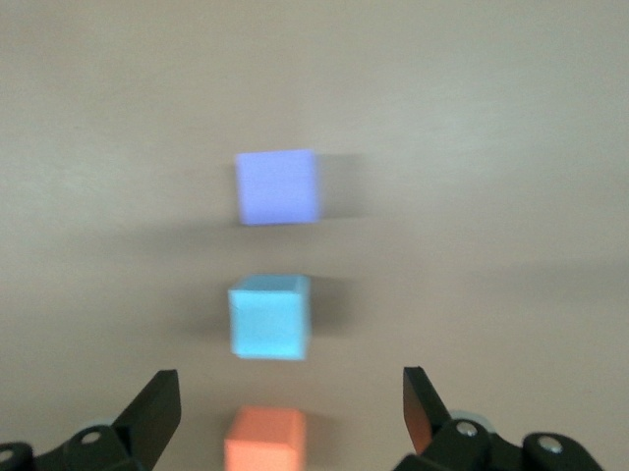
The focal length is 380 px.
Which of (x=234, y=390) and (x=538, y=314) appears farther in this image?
(x=234, y=390)

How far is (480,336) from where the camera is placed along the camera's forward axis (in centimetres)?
37.8

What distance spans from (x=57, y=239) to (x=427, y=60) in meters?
0.42

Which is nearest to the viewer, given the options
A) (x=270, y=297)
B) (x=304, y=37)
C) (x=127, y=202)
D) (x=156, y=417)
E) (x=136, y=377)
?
(x=156, y=417)

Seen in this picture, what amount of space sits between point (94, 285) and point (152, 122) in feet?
0.61

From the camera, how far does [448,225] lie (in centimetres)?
36.4

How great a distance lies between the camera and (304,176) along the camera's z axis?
12.20 inches

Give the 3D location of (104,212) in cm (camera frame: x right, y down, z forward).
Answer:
(-22.2, -2.6, 39.5)

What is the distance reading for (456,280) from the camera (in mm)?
371

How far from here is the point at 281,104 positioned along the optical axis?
0.36 metres

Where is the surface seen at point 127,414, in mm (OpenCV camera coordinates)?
(-58, 55, 116)

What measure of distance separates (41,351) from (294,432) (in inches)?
11.86

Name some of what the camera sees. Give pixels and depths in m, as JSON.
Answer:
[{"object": "purple block", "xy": [278, 187], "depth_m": 0.314}]

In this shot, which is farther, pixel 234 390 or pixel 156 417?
pixel 234 390

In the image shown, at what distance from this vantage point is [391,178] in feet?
1.19

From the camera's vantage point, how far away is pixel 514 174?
350 mm

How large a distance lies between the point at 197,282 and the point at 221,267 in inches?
1.26

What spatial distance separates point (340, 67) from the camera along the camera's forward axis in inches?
13.77
